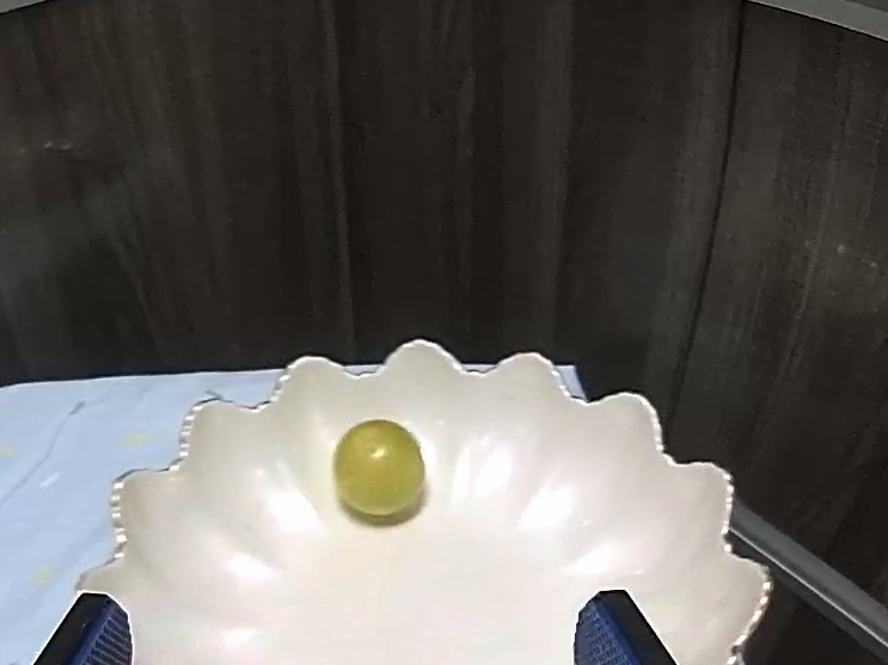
In the image, should the green grape seen at (375,467) move up or down to reach the white bowl seen at (295,658)?
Answer:
down
Robot gripper fingers open to 60 mm: is the green grape seen at (375,467) too wide to fit between them?
Answer:
no
Is it left or right that the white bowl seen at (295,658) needs to move in order to be horizontally centred in the image?
Answer:
right
